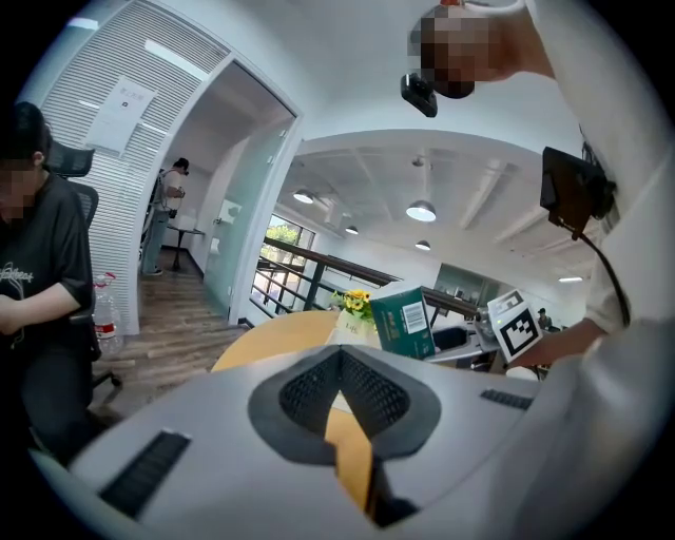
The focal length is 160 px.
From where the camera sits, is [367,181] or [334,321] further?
[367,181]

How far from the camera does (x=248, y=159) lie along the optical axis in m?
1.431

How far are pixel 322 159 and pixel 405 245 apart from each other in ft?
12.498

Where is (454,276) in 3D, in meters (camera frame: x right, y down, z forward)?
(4.069, 0.278, 4.865)

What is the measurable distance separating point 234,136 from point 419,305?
4127 mm

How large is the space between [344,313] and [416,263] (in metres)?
5.414

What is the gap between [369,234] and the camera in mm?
5864

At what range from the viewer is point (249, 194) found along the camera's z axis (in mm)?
1312

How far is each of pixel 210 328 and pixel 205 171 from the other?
10.287 feet

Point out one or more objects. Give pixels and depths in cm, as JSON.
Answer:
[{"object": "packet", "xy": [405, 323], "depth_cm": 19.6}]

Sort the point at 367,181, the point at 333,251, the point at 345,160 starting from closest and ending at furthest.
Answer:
the point at 345,160, the point at 367,181, the point at 333,251

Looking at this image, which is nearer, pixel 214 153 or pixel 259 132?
pixel 259 132

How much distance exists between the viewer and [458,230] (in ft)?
14.853

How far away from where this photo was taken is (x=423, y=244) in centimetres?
474.6

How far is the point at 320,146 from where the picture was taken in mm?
1371

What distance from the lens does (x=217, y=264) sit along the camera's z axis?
4.869ft

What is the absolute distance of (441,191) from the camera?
3174mm

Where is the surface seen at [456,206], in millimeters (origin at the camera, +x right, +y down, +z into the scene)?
(3108, -1656, 3470)
